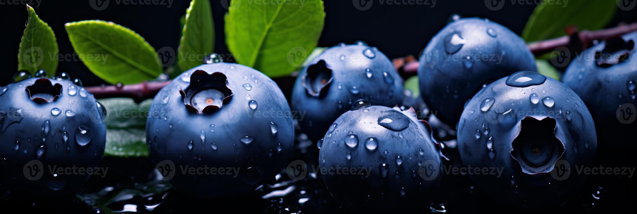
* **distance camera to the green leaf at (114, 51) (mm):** 71
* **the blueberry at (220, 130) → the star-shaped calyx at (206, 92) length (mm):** 6
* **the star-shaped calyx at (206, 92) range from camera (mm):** 59
